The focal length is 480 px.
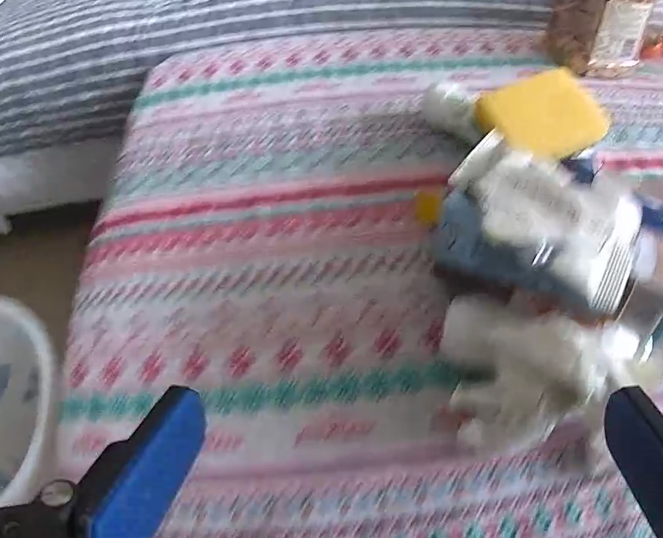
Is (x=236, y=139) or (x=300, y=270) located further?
(x=236, y=139)

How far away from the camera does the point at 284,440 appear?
0.237 metres

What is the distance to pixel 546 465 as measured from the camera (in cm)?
21.1

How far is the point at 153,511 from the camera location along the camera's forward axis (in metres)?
0.084

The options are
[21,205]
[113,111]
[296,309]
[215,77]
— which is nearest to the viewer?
[296,309]

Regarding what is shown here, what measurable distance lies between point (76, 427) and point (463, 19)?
52.4cm

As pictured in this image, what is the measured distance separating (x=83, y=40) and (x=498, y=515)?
0.625 m

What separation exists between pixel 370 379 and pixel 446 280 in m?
0.075

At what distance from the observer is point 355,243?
30.7cm

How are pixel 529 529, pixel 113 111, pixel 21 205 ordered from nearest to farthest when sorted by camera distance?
pixel 529 529, pixel 113 111, pixel 21 205

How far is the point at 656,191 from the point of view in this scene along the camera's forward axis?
9.65 inches

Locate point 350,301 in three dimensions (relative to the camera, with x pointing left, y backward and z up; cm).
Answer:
(-1.1, -28.3, -1.9)

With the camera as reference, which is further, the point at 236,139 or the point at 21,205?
the point at 21,205

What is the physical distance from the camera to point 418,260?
296mm

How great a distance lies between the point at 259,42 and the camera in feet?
1.477

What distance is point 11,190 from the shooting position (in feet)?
2.067

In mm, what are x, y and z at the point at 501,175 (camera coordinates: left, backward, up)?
(-76, -203, 43)

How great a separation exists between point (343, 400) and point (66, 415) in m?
0.175

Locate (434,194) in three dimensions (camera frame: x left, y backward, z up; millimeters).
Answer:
(-71, -324, 52)

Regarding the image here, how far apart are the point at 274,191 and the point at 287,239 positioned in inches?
1.82

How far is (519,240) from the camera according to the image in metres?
0.181

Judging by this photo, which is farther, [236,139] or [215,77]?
[215,77]

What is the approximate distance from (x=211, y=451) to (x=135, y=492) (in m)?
0.169
